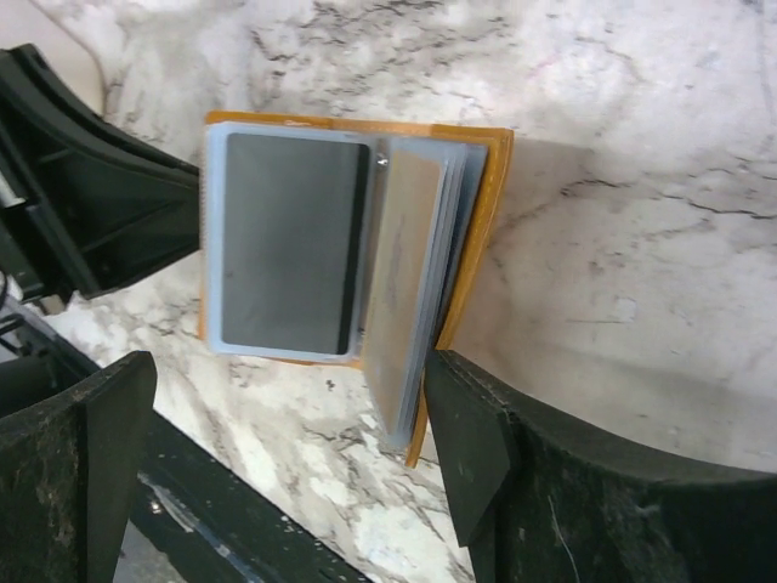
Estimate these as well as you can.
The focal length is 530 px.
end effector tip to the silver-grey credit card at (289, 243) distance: 47 millimetres.
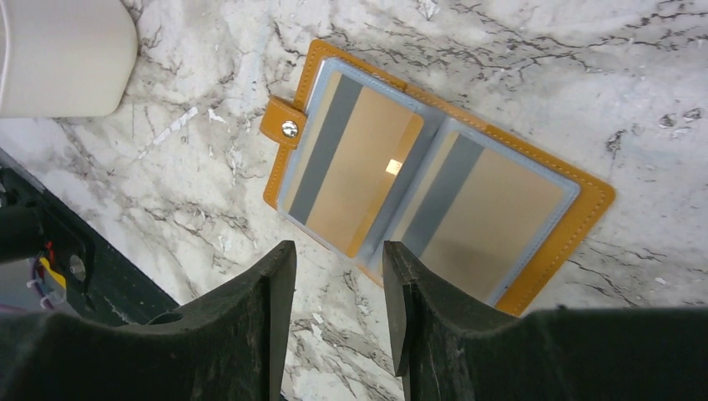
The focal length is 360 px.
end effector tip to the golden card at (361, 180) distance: 48 millimetres.
